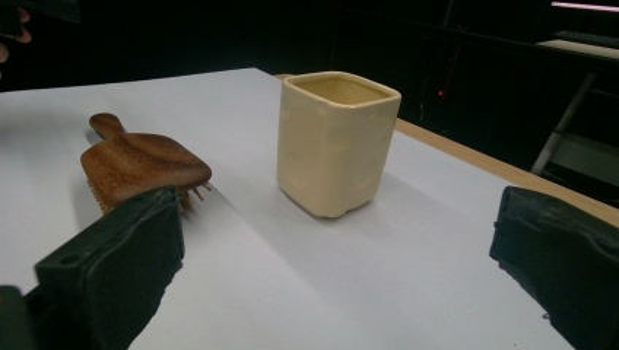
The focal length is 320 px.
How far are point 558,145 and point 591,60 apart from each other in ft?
2.002

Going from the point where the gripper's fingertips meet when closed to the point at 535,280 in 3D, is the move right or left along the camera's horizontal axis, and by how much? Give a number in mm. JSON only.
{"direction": "right", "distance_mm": 42}

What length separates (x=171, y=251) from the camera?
0.078m

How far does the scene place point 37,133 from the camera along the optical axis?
1.202ft

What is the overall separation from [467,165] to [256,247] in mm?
294

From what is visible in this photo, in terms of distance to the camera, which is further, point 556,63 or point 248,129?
point 556,63

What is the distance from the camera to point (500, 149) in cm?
150.6

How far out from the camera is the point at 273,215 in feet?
0.932

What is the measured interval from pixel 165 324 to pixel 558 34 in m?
1.506

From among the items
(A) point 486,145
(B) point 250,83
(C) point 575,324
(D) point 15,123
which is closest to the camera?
(C) point 575,324

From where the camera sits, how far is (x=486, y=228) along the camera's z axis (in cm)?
29.7

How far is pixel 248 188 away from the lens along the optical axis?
31.5 cm

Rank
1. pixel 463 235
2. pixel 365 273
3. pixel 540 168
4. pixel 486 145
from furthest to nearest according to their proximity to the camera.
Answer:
pixel 486 145 > pixel 540 168 > pixel 463 235 > pixel 365 273

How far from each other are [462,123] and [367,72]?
63.9 cm

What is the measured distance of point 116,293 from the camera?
0.200 feet

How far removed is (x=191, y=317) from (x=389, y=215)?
18.8cm

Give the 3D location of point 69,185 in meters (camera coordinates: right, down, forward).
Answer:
(-0.224, 0.009, 0.294)

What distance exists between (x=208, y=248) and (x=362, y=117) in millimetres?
154

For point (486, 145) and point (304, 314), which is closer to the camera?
point (304, 314)

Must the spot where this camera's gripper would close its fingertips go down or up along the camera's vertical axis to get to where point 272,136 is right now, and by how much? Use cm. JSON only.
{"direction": "up", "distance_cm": 6.1}

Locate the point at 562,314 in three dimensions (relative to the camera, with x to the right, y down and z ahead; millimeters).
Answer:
(53, 29, 65)

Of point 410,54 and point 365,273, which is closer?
point 365,273

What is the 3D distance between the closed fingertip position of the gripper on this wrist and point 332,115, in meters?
0.126

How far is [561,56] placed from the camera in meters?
0.829

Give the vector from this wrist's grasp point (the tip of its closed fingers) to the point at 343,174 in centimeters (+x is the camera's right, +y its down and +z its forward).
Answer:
(2.0, -1.0, 14.3)

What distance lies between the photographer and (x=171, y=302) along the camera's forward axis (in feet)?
0.665

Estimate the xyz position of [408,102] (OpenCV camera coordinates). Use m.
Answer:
(0.532, -0.391, 1.687)
